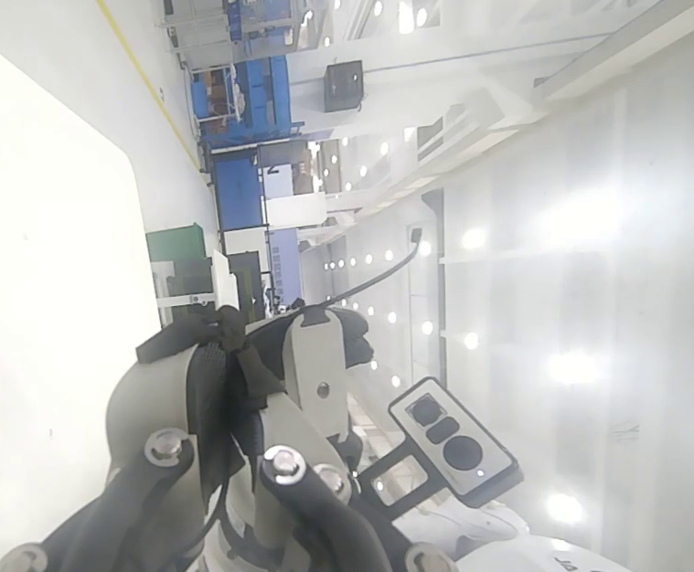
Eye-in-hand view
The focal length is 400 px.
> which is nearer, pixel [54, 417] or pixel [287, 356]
Pixel [287, 356].
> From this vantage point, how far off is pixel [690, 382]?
4.05 m.
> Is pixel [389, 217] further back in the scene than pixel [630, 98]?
Yep.
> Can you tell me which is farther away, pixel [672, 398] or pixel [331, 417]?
Pixel [672, 398].
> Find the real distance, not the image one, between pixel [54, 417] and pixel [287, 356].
0.37 m.
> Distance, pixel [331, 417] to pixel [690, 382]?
4.76 m.
